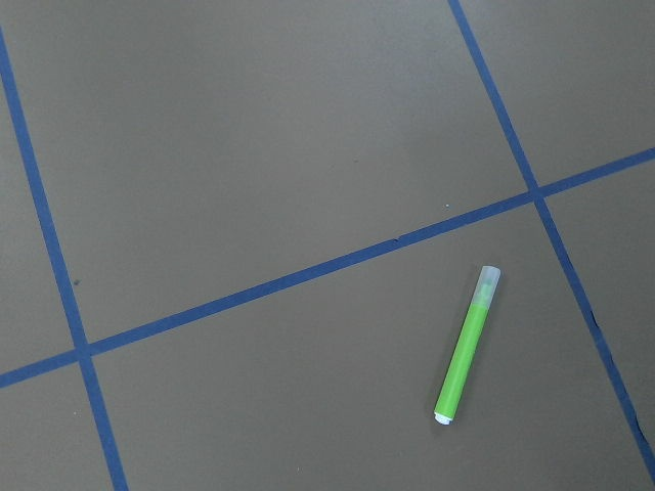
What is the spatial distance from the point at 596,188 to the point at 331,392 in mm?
300

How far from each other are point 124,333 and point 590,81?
18.74 inches

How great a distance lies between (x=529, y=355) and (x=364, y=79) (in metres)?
0.28

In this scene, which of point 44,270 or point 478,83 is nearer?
point 44,270

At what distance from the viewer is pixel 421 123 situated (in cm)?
43.0

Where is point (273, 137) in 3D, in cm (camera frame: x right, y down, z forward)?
(-4.7, -9.7, 41.7)

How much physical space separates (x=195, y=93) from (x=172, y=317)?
0.20 metres

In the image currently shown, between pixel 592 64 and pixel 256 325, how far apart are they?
39.8cm

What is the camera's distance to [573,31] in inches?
18.00

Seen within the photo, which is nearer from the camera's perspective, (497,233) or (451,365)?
(451,365)

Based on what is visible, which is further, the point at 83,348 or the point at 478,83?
the point at 478,83

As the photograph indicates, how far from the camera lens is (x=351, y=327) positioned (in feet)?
1.30

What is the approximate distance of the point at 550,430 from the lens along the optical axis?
395mm

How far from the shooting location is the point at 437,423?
0.39 m

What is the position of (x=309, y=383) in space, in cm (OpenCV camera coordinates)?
(-1.5, 11.0, 38.6)

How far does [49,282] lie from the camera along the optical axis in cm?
38.3

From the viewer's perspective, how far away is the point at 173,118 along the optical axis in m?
0.41

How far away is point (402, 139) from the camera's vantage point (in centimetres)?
42.6

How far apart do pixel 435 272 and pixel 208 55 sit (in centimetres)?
27.8

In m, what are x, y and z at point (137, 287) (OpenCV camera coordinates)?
(-0.155, 0.033, 0.388)

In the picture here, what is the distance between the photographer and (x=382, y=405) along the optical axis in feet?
1.27
